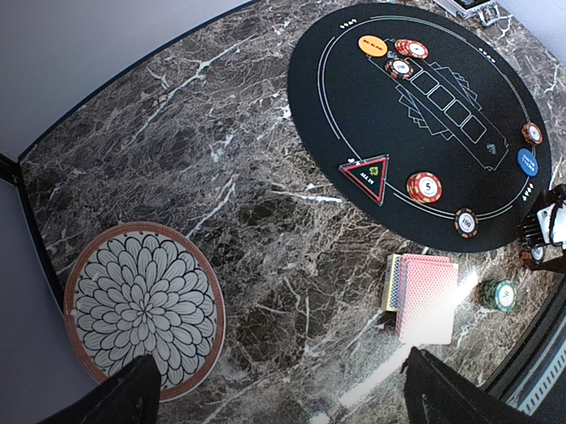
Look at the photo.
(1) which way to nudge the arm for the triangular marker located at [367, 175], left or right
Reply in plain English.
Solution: right
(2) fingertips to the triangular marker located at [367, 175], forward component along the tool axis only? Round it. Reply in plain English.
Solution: Looks like 29 cm.
